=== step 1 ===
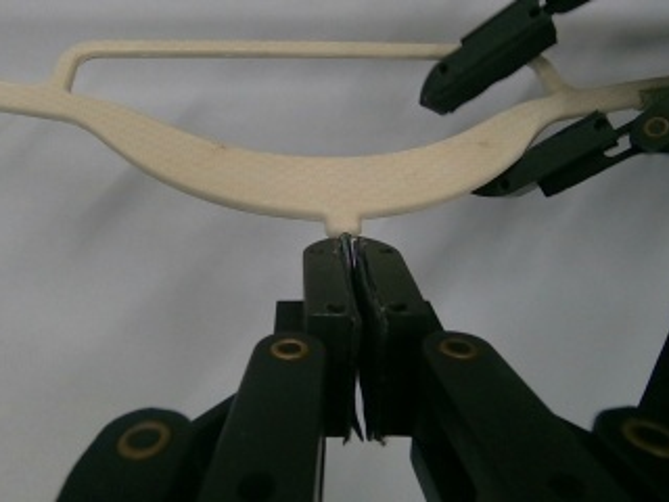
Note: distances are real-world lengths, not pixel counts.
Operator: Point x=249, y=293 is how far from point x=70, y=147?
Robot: Straight line: 9.4 centimeters.
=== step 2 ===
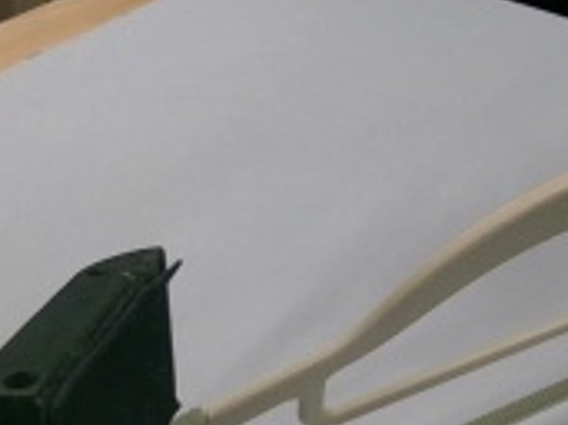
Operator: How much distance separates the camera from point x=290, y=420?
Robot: 26.6 centimeters from the camera.
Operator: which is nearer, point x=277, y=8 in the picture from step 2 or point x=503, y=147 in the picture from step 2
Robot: Point x=503, y=147 in the picture from step 2 is in front.
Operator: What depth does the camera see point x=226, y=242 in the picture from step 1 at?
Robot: About 16.4 centimeters from the camera.
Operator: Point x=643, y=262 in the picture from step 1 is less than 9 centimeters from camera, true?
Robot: no
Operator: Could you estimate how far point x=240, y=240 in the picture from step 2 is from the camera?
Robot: Point x=240, y=240 in the picture from step 2 sits about 34.3 centimeters away.
